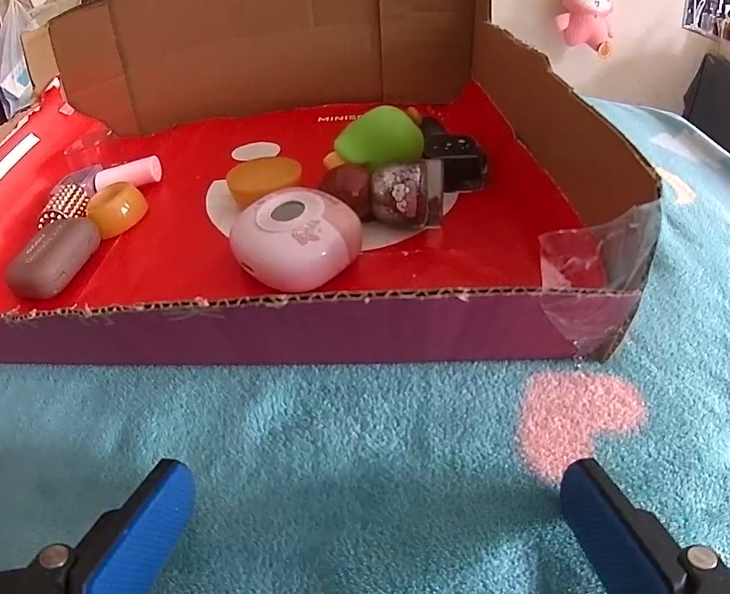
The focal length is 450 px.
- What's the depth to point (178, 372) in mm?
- roughly 147mm
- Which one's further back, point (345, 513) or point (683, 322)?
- point (683, 322)
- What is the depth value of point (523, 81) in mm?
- roughly 191mm
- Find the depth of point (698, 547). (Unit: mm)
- roughly 57mm
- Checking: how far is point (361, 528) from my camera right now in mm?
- roughly 105mm
